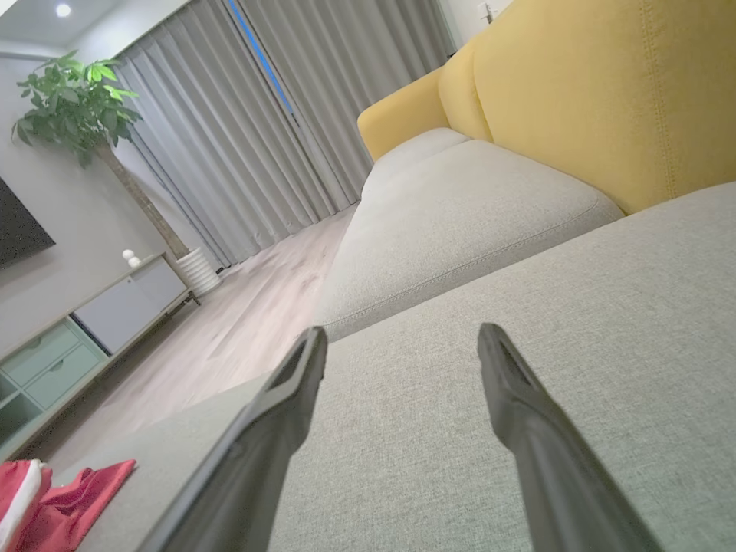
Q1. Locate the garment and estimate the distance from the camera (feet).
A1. (12, 514), 1.1 ft

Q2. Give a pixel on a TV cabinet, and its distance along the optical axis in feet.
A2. (60, 338), 6.7 ft

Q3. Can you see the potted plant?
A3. Yes.

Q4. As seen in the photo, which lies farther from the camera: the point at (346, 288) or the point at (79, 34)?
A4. point at (79, 34)

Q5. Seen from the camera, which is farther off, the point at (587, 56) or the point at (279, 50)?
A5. point at (279, 50)

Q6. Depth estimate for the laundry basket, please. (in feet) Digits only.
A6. Not found.

